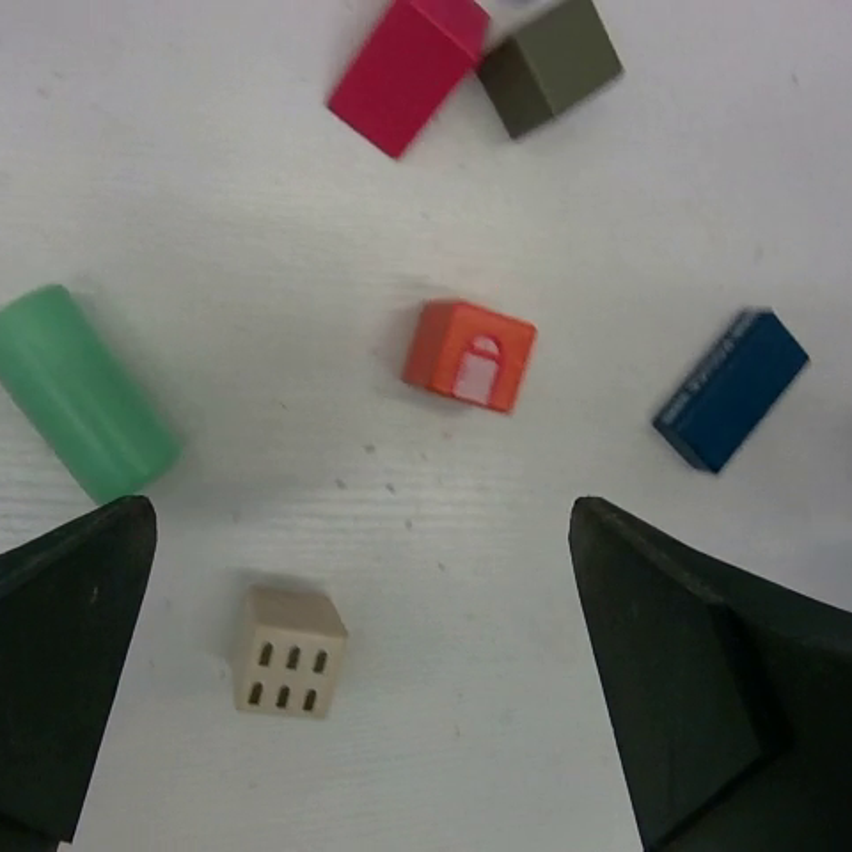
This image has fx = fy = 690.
Suppose the picture is drawn on a screen starting at its bottom row. Which shows up first, the blue block at <730, 389> or the olive block at <549, 64>? Answer: the blue block
To push the blue block at <730, 389> off the farther of the photo's left and right edges, which side of it do I poke, right or left? Answer: right
If the arm must grab whichever item is horizontally nearer the left edge of the image, which does it take, the green cylinder at <75, 391> or the blue block at <730, 389>? Answer: the green cylinder
If a flashlight at the tan block at <290, 652> were aimed straight at the green cylinder at <75, 391>, which way across the photo would its beam point, right or left? Answer: left
Does moving the tan block at <290, 652> a short way to the right in the image take it farther from the orange-red block at <471, 354>? Answer: no
Relative to the gripper in the camera image, which side does the olive block at <549, 64> leave unoccupied, left or right? Answer: left
